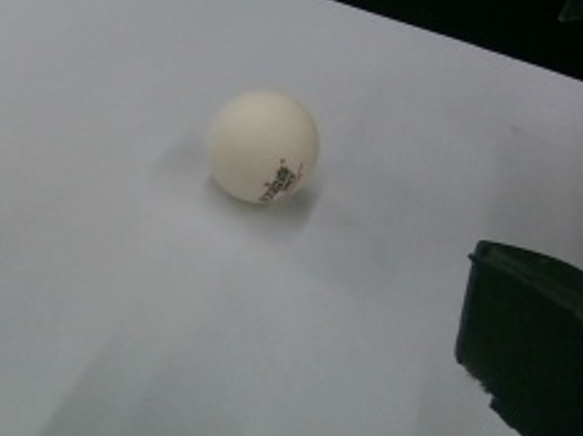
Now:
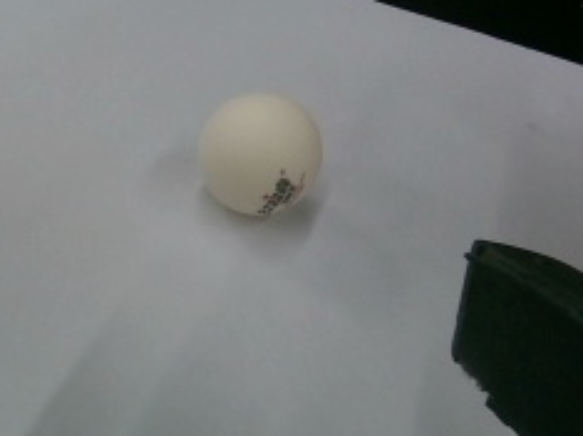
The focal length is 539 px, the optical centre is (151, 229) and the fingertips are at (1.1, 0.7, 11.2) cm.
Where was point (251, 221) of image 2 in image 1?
[254, 209]
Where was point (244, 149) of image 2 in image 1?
[247, 140]
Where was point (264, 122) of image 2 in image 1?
[266, 116]
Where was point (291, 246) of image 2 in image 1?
[290, 233]
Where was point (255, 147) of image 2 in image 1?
[258, 139]
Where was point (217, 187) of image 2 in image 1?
[222, 176]
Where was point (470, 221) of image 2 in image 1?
[459, 215]
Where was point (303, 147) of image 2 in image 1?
[302, 139]
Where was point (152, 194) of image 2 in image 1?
[159, 187]
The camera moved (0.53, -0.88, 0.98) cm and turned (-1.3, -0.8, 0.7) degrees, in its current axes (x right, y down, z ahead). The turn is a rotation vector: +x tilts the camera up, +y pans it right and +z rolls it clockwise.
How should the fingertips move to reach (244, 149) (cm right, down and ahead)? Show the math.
Same point in image 1: (247, 140)
Lens distortion: small
Corrected for the turn = (247, 140) rotated by (1.3, 0.8, -0.7) degrees = (254, 126)
Shift in y = 126 - 149 = -23 px
Pixels from centre = 126 - 229 = -103 px
Depth = (focal length * move down - pixels from centre * move ahead) / shift = (539 * (-0.88) - (-103) * 0.98) / (-23) = (-474.32 - (-100.94)) / (-23) = -373.38 / (-23) = 16.2 cm
Right of the camera = (x - centre x) * depth / focal length = (244 - 151) * 16.2 / 539 = 2.8 cm
Down from the camera = (y - centre y) * depth / focal length = (149 - 229) * 16.2 / 539 = -2.4 cm
From the fingertips = (right, down, depth) - fingertips = (2.8, -2.4, 16.2) - (1.1, 0.7, 11.2) = (1.7, -3.1, 5.0) cm
Would closing now pinch that exact spot? no
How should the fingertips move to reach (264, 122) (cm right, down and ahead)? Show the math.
Same point in image 1: (266, 116)
Lens distortion: small
Corrected for the turn = (266, 116) rotated by (1.3, 0.8, -0.7) degrees = (273, 101)
Shift in y = 101 - 122 = -21 px
Pixels from centre = 101 - 229 = -128 px
Depth = (focal length * move down - pixels from centre * move ahead) / shift = (539 * (-0.88) - (-128) * 0.98) / (-21) = (-474.32 - (-125.44)) / (-21) = -348.88 / (-21) = 16.6 cm
Right of the camera = (x - centre x) * depth / focal length = (264 - 151) * 16.6 / 539 = 3.5 cm
Down from the camera = (y - centre y) * depth / focal length = (122 - 229) * 16.6 / 539 = -3.3 cm
From the fingertips = (right, down, depth) - fingertips = (3.5, -3.3, 16.6) - (1.1, 0.7, 11.2) = (2.4, -4.0, 5.4) cm
Would closing now pinch that exact spot? no
